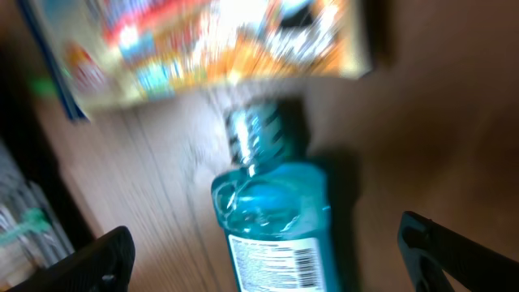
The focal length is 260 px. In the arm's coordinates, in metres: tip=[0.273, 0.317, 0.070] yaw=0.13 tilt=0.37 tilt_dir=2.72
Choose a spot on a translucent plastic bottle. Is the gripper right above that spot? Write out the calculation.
Translucent plastic bottle: pixel (269, 194)
Spot straight below the gripper: (288, 187)
Offset right in the picture ≈ -0.010 m
Offset up in the picture ≈ -0.005 m
Picture right, in the arm's axes = (cos(yaw), sin(yaw)) = (cos(0.13), sin(0.13)) = (0.992, 0.130)
Picture up, in the arm's axes = (-sin(yaw), cos(yaw)) = (-0.130, 0.992)
Move = offset right × picture right + offset up × picture up = -0.010 × (0.992, 0.130) + (-0.005) × (-0.130, 0.992) = (-0.009, -0.006) m
Target = tip + move = (0.273, 0.317) + (-0.009, -0.006) = (0.264, 0.311) m
Distance to move = √((-0.009)² + (-0.006)²) = 0.011 m
Lined up (within 0.02 m)? 0.011 < 0.02, so yes
